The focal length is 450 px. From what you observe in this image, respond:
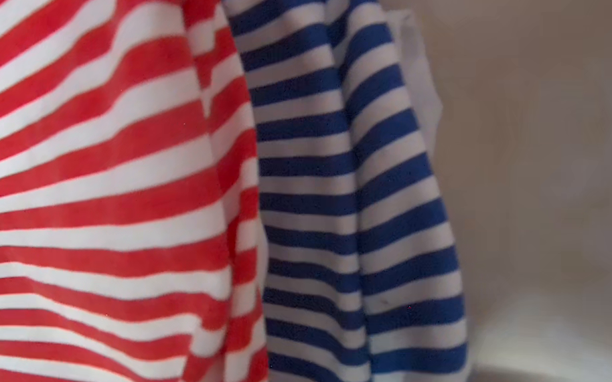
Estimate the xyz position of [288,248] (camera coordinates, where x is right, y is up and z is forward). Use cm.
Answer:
(-0.5, -1.3, 11.0)

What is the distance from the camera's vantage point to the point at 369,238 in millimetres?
104

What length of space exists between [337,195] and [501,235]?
39 mm

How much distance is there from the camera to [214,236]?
8.1 cm

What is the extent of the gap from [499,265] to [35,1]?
4.59 inches

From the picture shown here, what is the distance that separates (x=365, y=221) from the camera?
104 millimetres

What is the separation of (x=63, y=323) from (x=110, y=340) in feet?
0.065

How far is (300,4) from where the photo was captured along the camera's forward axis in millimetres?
99

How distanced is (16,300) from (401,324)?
106 millimetres

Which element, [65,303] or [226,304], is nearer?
[226,304]

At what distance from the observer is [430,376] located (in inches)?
4.00

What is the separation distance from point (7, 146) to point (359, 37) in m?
0.088

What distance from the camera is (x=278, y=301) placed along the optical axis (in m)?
0.113

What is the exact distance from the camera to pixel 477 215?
0.115 m

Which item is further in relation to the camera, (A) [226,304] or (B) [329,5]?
(B) [329,5]

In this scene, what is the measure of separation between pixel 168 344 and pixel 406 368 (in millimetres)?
53

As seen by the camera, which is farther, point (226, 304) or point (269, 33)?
point (269, 33)

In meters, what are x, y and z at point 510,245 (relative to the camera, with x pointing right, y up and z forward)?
(0.045, -0.012, 0.112)

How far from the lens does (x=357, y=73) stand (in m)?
0.100

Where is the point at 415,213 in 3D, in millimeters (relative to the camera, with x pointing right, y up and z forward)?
(22, -5, 99)

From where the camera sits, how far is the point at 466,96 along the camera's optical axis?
0.112 metres
